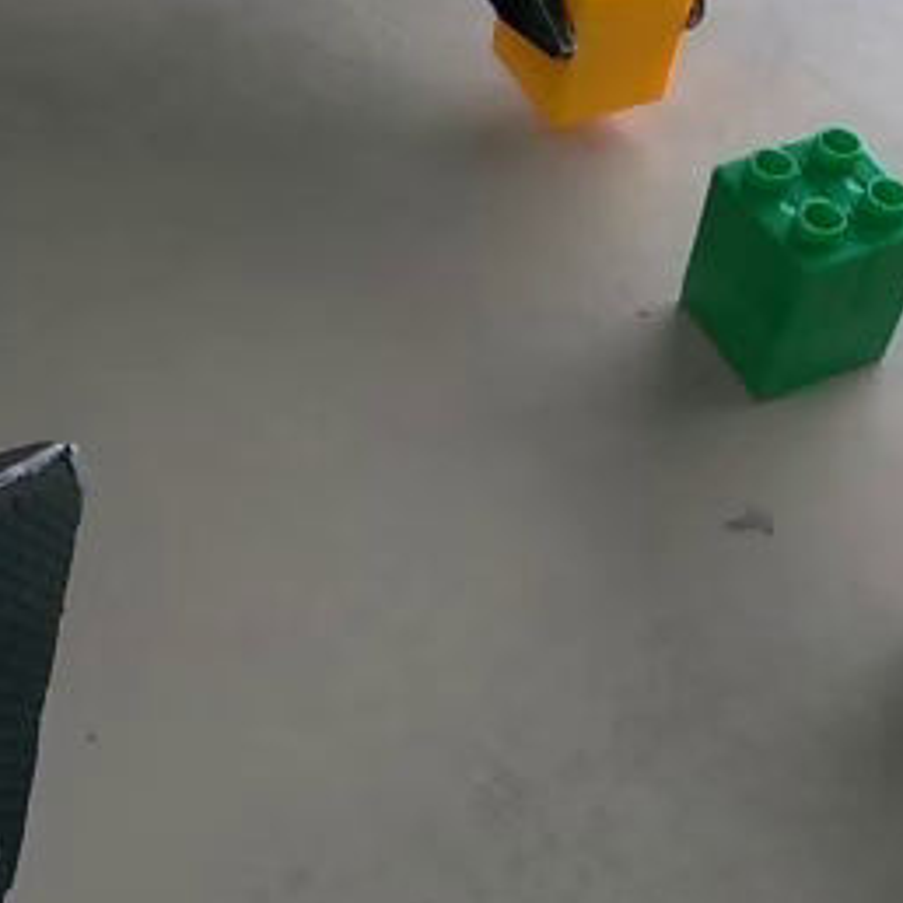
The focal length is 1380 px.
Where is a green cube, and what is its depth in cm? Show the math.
Position in the image: (810, 243)
Edge pixels: (709, 332), (898, 183)
Apparent size = sqrt((898 - 709)^2 + (332 - 183)^2) = 241 px
Actual size: about 4.7 cm
Distance = focal length * actual size / apparent size = 1380 * 4.7 / 241 = 26.9 cm
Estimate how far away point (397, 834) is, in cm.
20.7
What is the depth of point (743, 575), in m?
0.242
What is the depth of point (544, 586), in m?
0.239
